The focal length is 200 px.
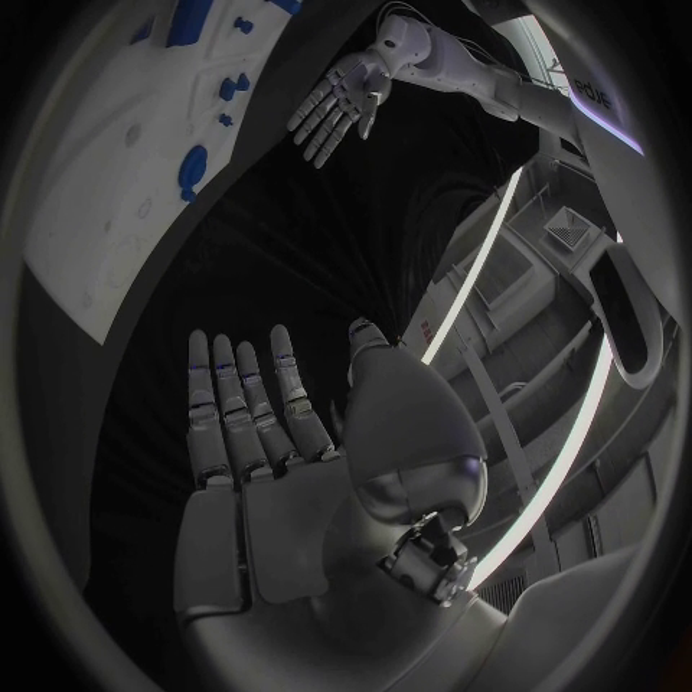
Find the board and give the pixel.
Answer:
(130, 160)

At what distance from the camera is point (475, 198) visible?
3.309 ft

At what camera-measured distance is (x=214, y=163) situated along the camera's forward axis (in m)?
0.286

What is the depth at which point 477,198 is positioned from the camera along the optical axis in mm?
1020
